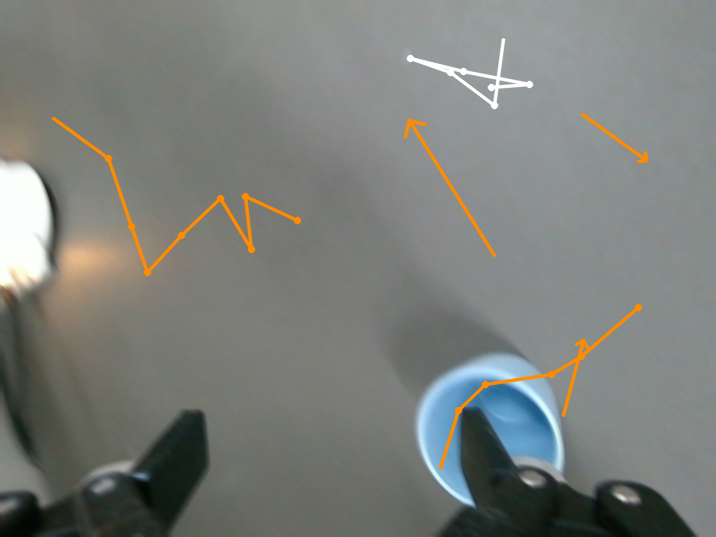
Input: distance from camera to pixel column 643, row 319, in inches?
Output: 11.2
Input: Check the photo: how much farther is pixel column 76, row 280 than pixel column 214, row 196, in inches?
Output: 4.0
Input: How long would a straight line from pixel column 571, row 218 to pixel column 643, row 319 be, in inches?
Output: 3.2
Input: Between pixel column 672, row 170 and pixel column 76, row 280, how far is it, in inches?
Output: 24.7
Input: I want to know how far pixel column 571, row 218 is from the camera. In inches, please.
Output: 11.9
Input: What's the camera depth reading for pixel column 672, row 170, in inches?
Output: 10.9
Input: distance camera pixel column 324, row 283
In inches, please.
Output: 15.3
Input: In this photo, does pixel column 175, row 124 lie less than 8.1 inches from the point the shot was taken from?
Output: no
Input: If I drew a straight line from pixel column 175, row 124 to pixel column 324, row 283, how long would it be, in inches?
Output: 10.0
